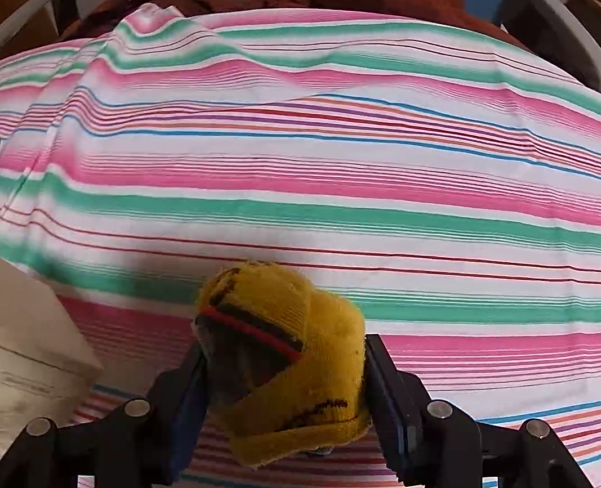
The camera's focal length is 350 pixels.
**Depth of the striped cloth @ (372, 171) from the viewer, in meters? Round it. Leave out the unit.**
0.18

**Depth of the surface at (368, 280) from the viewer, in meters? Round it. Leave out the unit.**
0.15

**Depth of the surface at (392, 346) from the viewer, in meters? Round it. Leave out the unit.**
0.14

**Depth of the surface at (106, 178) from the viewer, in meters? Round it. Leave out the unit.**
0.18

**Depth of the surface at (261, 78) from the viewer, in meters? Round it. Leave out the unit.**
0.21

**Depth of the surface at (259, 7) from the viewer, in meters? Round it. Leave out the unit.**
0.50

